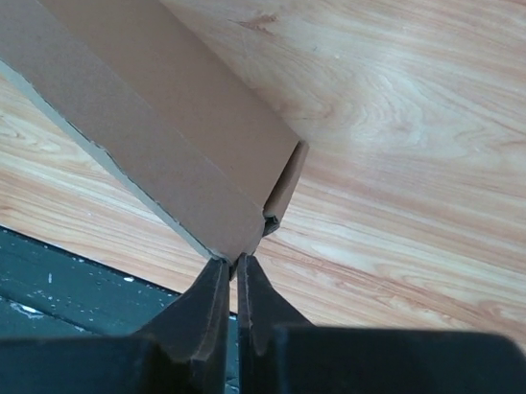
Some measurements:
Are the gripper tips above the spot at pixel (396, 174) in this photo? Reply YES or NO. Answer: NO
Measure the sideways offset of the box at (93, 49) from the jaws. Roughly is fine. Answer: left 2 inches
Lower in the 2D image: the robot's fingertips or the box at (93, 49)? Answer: the robot's fingertips
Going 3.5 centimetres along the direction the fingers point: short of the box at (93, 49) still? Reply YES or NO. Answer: YES
